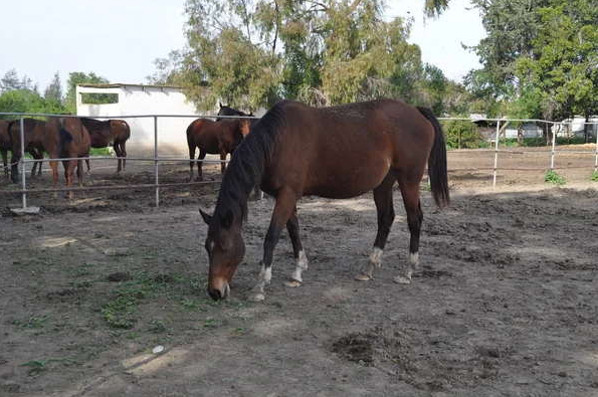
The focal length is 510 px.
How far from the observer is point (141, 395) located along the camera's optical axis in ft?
8.77

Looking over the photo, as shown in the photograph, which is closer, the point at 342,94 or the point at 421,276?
the point at 421,276

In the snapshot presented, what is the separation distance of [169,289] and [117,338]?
41.3 inches

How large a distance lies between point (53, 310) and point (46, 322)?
0.84 ft

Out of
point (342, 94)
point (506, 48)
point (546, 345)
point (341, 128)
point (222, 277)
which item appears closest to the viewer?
point (546, 345)

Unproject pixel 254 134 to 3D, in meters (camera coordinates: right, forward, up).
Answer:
(-0.38, 4.43, 0.56)

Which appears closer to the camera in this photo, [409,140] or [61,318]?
[61,318]

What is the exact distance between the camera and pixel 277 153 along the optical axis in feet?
14.5

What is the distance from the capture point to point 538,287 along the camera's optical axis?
4691 millimetres

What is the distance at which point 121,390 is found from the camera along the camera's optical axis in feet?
8.89

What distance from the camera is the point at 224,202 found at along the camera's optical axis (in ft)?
13.4

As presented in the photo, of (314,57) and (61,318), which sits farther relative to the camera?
(314,57)

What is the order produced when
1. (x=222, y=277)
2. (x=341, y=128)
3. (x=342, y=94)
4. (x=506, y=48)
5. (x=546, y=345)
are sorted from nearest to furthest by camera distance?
(x=546, y=345) → (x=222, y=277) → (x=341, y=128) → (x=342, y=94) → (x=506, y=48)

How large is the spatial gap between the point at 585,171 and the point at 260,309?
47.1 ft

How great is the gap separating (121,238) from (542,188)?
934cm

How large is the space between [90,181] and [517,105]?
31477mm

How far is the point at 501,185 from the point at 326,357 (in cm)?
1007

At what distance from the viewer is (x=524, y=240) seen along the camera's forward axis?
21.7 ft

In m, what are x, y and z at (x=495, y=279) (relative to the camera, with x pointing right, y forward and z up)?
(1.92, 4.96, -0.79)

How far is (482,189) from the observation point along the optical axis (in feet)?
37.6

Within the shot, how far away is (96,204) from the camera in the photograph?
9.00 metres

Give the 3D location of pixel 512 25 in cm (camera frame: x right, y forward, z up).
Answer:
(1592, 3806, 1292)

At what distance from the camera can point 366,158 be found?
15.9 ft
